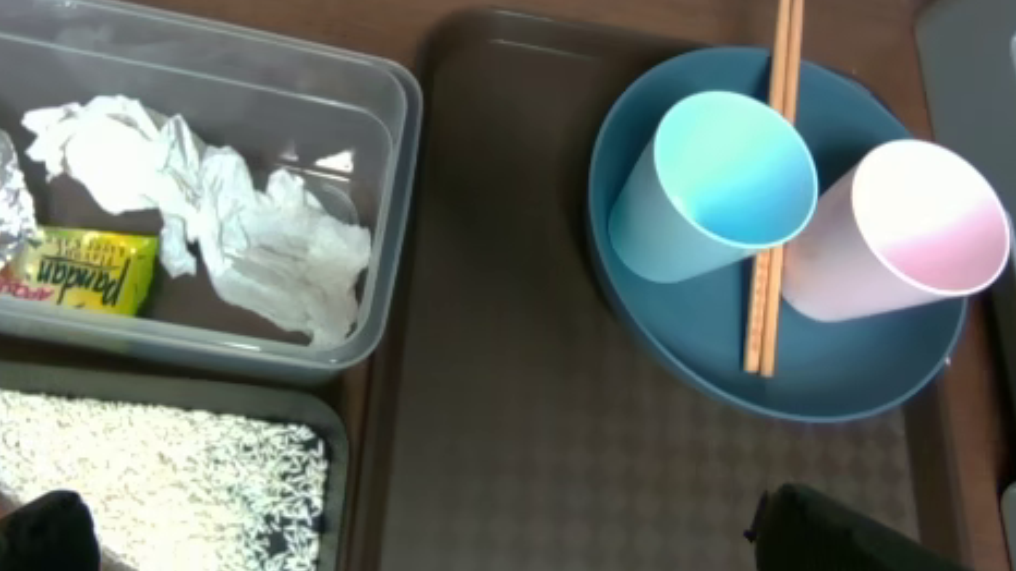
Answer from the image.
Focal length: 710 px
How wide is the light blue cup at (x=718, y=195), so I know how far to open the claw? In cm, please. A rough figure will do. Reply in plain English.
I'd put it at 9 centimetres.
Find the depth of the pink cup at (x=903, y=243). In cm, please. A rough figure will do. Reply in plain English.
Close to 36 centimetres.
